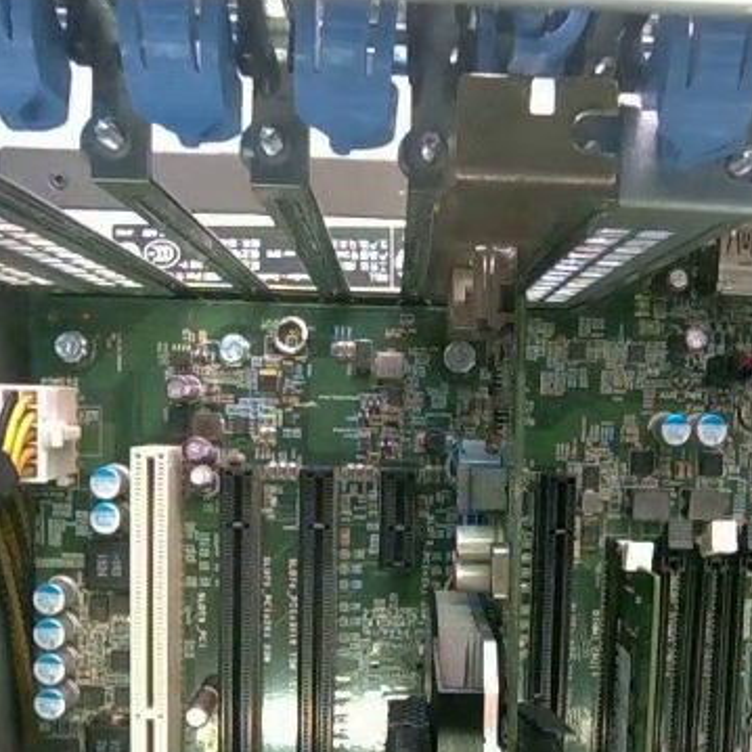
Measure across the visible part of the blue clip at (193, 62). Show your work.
Physical size ~ 1.2 cm
Opposite edges: (127, 73), (230, 57)
Size in pixels = sqrt((230 - 127)**2 + (73 - 57)**2) = 104 px
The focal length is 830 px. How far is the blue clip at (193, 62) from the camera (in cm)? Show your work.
Depth = focal length * physical size / size in pixels = 830 * 1.2 / 104 = 9.6 cm
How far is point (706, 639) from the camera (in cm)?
22.1
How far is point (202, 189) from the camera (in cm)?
11.4
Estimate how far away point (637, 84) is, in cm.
10.3
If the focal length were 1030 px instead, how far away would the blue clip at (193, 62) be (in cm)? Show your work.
Depth = focal length * physical size / size in pixels = 1030 * 1.2 / 104 = 11.9 cm
